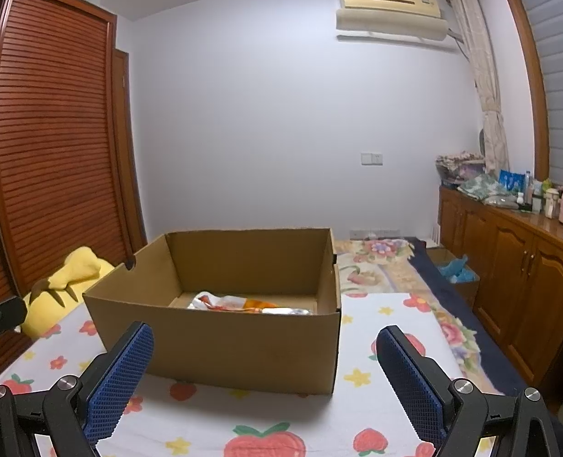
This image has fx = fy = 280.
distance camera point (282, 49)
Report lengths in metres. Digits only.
1.84
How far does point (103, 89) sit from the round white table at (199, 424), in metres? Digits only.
round white table not found
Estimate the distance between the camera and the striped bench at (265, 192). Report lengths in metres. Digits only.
can't see any striped bench
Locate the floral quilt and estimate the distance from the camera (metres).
(387, 262), 1.28 meters
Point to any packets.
(245, 304)
